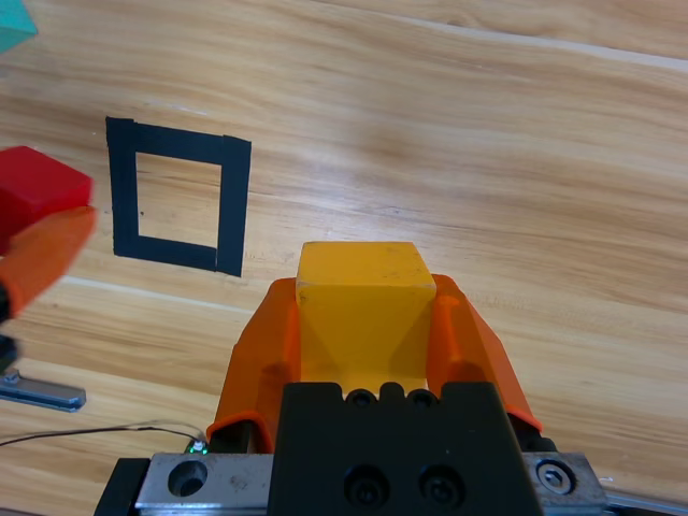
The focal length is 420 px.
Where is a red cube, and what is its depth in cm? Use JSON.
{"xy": [38, 186], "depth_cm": 19.5}
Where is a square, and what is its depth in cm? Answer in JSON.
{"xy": [180, 196], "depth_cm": 30.3}
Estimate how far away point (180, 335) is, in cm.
35.0
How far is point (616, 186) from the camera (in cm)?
27.4
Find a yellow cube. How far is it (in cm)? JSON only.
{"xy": [366, 312], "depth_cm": 12.7}
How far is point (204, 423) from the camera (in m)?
0.386
